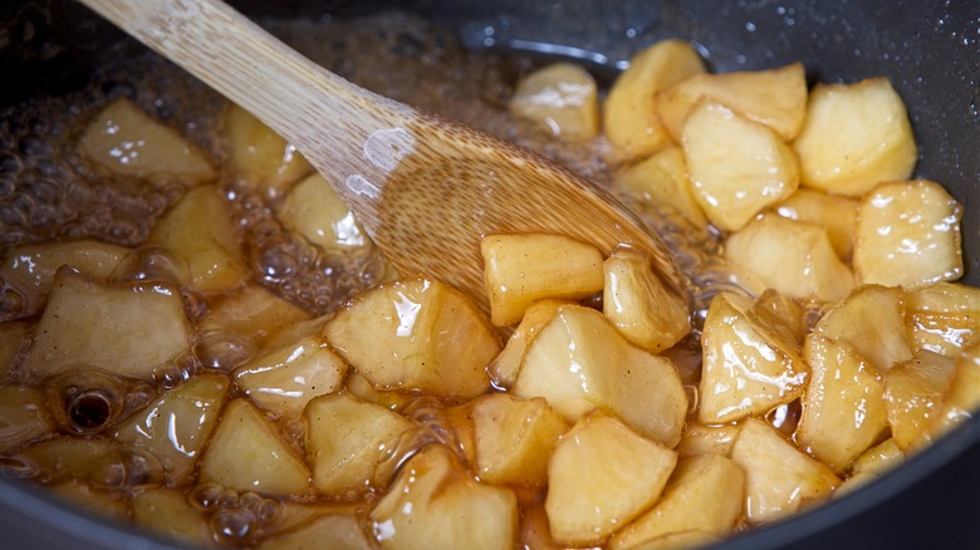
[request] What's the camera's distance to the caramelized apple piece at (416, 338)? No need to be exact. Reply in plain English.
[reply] The distance from the camera to the caramelized apple piece at (416, 338) is 0.25 metres.
